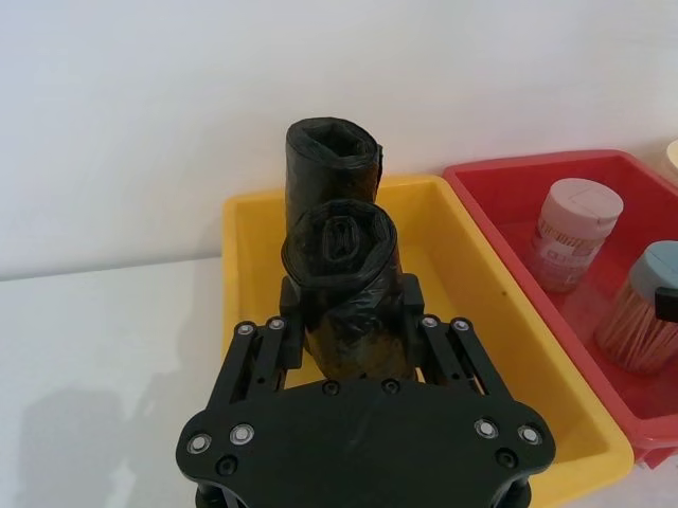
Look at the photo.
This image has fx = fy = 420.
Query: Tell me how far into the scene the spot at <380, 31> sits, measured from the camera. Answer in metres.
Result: 0.297 metres
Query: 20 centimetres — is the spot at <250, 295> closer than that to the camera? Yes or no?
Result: no
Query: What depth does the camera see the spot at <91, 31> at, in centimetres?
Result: 26.6 centimetres
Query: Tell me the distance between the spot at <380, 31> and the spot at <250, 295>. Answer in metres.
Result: 0.223 metres
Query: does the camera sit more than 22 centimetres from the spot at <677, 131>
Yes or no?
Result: yes
